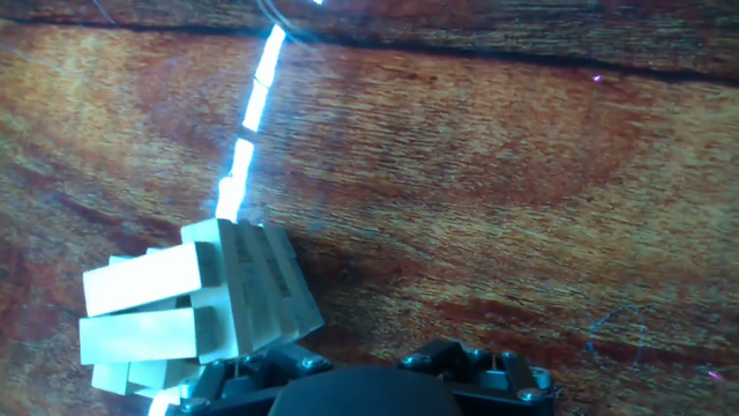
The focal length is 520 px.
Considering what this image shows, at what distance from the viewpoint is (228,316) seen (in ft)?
0.916

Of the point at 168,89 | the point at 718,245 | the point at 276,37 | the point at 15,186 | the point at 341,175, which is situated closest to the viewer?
the point at 718,245

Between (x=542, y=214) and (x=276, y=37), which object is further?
(x=276, y=37)

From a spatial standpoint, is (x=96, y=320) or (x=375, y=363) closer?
(x=96, y=320)

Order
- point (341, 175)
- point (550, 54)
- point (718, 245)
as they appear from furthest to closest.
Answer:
1. point (341, 175)
2. point (550, 54)
3. point (718, 245)

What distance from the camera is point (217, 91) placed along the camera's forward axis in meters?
0.405

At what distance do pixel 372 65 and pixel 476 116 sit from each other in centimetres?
8.3

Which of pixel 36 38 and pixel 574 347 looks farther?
pixel 36 38

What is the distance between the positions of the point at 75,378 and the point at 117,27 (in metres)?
0.292

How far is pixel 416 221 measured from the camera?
0.343 metres

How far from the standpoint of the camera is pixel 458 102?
342 millimetres

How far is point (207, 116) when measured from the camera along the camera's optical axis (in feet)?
1.333

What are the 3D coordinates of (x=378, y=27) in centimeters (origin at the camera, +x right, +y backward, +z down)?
(0.4, -36.7, -12.4)

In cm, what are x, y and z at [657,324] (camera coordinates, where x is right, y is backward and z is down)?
(15.8, -29.1, 6.7)

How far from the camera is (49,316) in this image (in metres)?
0.436

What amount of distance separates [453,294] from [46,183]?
362 mm

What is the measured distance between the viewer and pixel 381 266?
0.347m

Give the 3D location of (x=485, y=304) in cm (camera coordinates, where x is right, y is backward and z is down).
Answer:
(7.0, -32.3, 6.3)

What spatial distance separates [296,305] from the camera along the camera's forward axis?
1.085 ft

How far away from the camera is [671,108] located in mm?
301

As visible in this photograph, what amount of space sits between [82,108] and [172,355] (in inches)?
11.02

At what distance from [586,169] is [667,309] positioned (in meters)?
0.089

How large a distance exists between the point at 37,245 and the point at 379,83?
32.6cm
